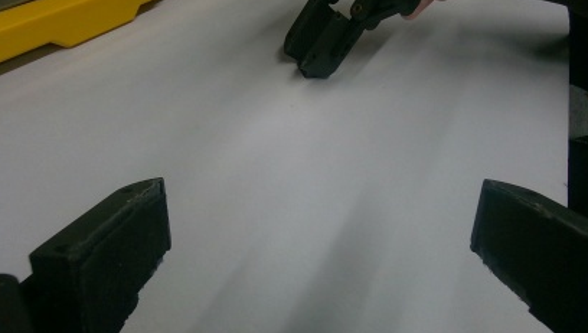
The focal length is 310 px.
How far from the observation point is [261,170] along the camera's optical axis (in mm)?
170

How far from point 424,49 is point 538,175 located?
0.134 m

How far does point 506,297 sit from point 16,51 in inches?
11.50

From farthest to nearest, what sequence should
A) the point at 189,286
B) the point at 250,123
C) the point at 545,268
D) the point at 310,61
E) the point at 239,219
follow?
the point at 310,61
the point at 250,123
the point at 239,219
the point at 189,286
the point at 545,268

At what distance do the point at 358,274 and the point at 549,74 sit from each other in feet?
0.888

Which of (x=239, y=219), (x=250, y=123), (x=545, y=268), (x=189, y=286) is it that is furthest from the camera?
(x=250, y=123)

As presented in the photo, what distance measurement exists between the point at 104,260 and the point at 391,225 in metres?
0.134

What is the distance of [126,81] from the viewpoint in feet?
0.633

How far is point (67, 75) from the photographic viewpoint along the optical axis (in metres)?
0.188

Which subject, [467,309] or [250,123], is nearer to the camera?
[467,309]

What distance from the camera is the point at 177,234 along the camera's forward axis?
0.142 meters

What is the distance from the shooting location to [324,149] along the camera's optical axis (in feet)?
0.608

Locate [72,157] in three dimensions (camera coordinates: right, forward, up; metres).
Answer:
(-0.112, 0.157, 0.004)

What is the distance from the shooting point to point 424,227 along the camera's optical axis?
0.165 m

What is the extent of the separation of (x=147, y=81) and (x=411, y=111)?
17.6 centimetres

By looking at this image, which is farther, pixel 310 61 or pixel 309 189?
pixel 310 61

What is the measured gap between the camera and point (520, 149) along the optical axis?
213 millimetres

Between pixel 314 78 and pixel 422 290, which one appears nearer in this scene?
pixel 422 290

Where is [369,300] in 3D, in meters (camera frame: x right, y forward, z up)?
(0.034, 0.138, -0.059)

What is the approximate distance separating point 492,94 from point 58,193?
0.961 feet

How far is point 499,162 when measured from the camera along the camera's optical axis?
0.664ft

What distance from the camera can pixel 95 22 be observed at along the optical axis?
205 mm

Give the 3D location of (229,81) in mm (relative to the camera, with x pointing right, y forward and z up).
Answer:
(-42, 207, 56)
